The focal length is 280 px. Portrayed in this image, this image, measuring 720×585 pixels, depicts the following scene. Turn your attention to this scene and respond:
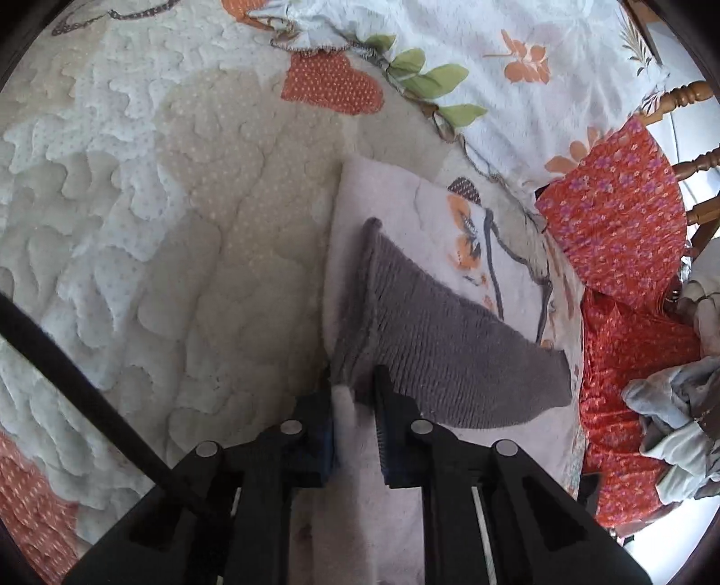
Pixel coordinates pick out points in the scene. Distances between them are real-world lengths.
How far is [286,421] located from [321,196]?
109 millimetres

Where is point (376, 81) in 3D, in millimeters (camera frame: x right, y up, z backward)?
(17, 186, -179)

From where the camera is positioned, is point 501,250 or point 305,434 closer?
point 305,434

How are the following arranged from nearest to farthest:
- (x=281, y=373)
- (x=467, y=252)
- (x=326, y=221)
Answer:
(x=281, y=373), (x=326, y=221), (x=467, y=252)

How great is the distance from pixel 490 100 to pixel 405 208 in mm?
173

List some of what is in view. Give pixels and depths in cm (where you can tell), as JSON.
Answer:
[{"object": "red flowered cloth", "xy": [621, 225]}, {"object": "grey ribbed band", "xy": [432, 342]}, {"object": "quilted bedspread", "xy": [158, 225], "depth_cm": 8.2}, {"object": "small white fleece garment", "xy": [402, 517]}]

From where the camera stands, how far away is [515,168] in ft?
0.887

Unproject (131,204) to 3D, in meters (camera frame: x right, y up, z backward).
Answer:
(-0.085, 0.037, -0.074)

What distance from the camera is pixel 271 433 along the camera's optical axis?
0.073m

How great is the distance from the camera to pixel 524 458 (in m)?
0.057

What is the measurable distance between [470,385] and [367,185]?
137 millimetres

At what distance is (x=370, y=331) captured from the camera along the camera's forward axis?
121 millimetres

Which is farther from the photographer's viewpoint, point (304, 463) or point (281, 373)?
point (281, 373)

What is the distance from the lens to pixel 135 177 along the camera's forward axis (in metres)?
0.075

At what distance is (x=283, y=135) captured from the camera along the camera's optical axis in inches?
4.94

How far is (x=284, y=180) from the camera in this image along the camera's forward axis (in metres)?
0.123

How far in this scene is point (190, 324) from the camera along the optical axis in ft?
0.291

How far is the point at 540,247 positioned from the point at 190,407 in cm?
44.8
